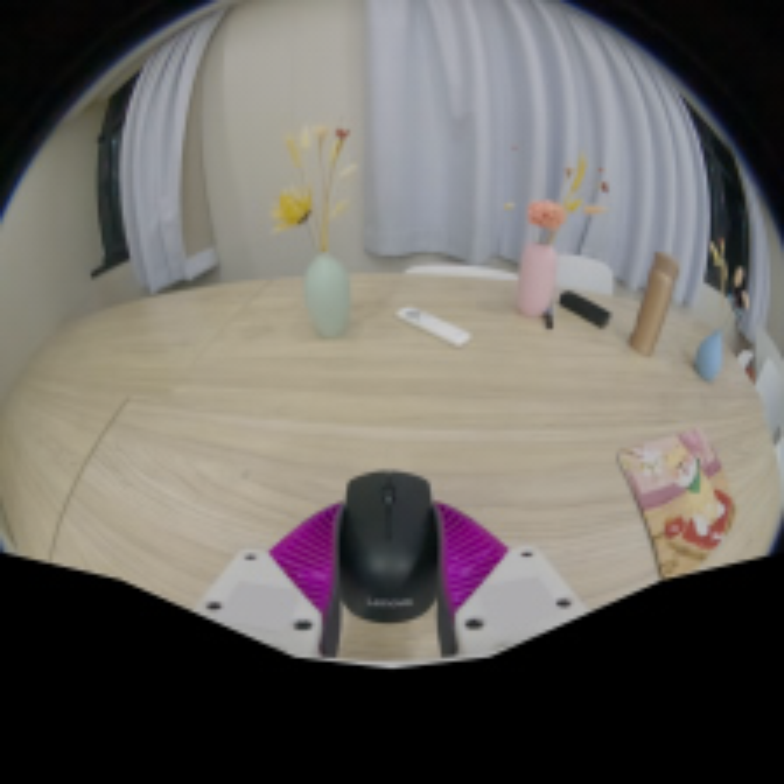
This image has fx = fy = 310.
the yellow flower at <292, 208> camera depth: 34.7 cm.
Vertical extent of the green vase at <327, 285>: 12.6 cm.
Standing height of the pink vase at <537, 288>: 14.4 cm.
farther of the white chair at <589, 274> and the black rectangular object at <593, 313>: The white chair.
